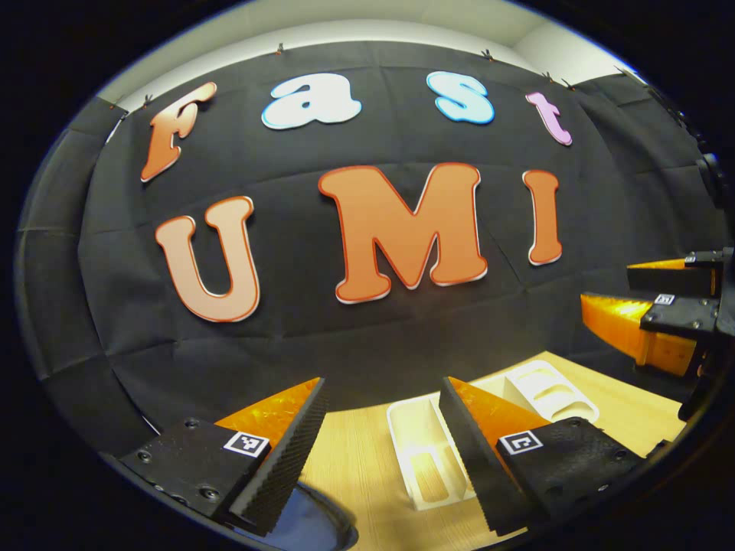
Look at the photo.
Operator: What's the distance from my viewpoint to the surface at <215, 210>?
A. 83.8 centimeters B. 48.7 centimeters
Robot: B
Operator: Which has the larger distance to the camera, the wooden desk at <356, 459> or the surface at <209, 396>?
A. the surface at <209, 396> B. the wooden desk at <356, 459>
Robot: A
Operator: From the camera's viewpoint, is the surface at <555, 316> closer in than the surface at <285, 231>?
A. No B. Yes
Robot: A
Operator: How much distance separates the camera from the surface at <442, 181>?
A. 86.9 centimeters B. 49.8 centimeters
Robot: B
